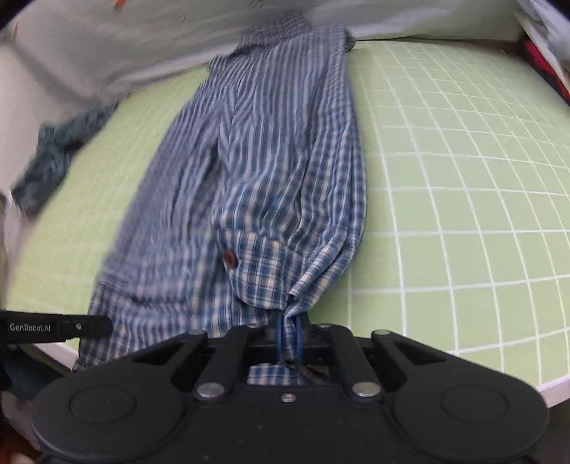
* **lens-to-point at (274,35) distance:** 0.45 m
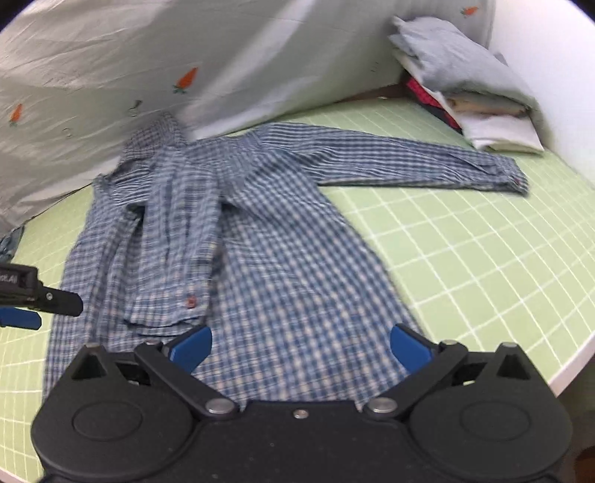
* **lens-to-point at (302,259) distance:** 0.28 m
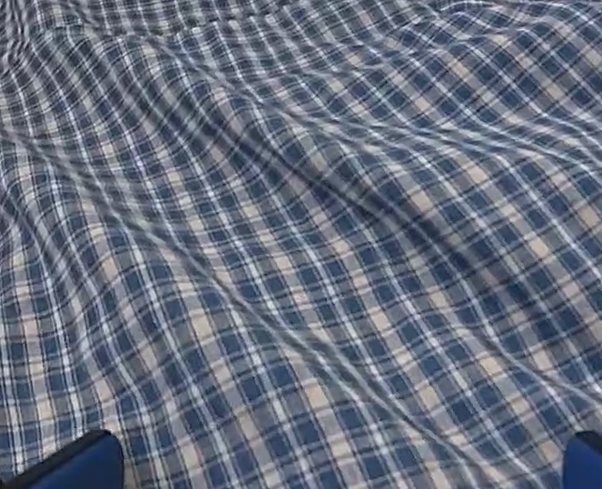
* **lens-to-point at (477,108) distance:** 0.22 m
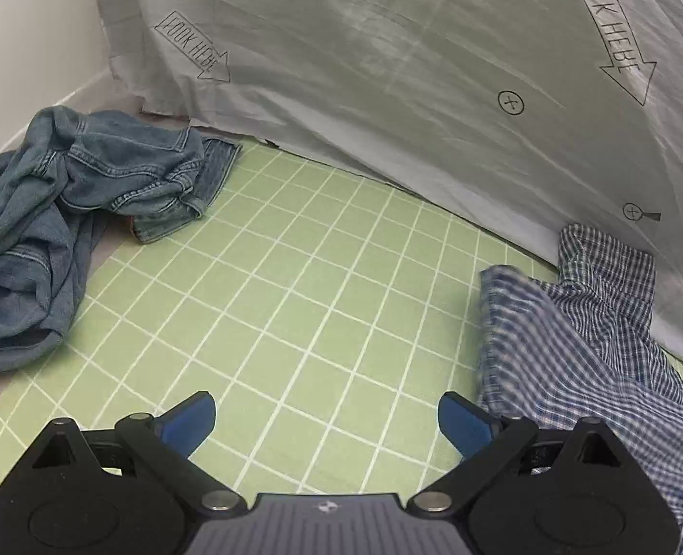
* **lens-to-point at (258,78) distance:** 0.41 m
